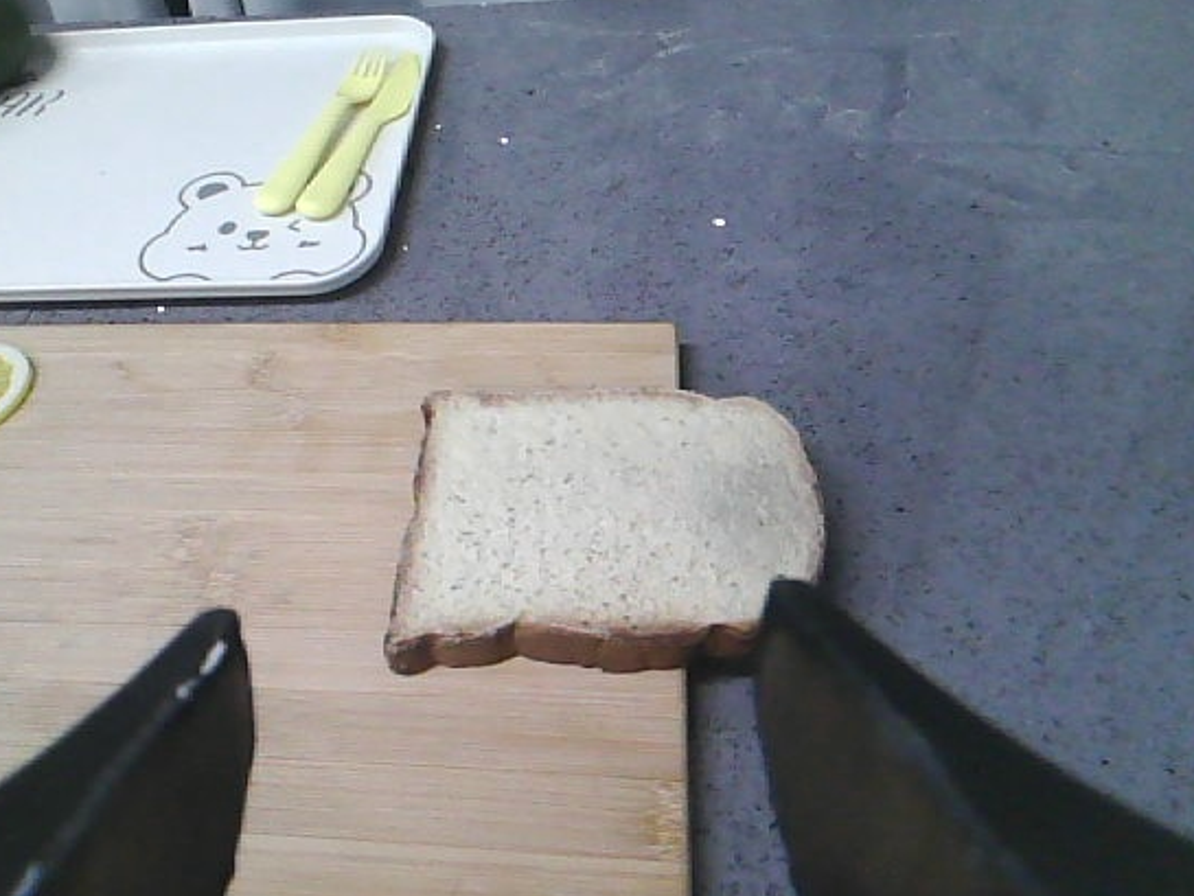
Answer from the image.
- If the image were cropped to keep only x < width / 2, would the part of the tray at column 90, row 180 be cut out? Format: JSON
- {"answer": "no"}
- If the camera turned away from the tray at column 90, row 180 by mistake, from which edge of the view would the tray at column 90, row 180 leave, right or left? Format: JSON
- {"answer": "left"}
